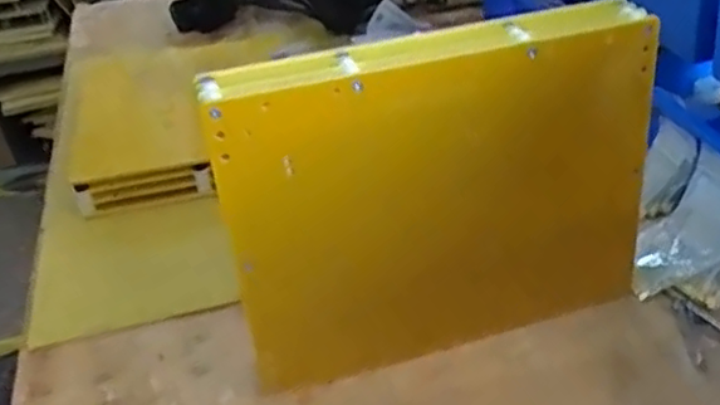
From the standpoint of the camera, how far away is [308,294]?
0.467m

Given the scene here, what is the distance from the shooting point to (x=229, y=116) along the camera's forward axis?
0.381m

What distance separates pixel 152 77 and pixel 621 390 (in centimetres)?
69.6

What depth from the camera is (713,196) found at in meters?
0.521

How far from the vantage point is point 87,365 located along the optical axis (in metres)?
0.522

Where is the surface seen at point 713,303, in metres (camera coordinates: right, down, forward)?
(0.228, 0.066, 0.500)

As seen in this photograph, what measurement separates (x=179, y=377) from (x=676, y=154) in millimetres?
382

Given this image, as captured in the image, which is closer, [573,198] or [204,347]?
[573,198]

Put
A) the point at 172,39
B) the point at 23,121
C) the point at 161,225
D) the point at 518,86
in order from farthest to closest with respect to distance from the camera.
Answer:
1. the point at 23,121
2. the point at 172,39
3. the point at 161,225
4. the point at 518,86

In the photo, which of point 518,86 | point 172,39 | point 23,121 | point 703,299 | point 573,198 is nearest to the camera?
point 518,86

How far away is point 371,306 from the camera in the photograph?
0.469 metres

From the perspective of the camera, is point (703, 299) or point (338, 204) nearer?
point (338, 204)

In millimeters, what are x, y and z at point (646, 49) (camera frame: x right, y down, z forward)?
(159, -85, 430)

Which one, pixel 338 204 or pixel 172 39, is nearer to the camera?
pixel 338 204

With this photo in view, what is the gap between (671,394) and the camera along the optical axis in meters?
0.433

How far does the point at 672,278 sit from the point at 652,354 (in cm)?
7.2

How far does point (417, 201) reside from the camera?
0.440 metres

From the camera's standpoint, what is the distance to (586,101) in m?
0.426

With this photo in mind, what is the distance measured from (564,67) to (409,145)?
0.093 metres

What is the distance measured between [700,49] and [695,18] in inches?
0.95

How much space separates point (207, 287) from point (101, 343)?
0.542 ft

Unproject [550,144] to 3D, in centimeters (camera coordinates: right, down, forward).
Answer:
(10.6, -3.2, 43.3)

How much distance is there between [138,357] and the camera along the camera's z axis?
20.51 inches
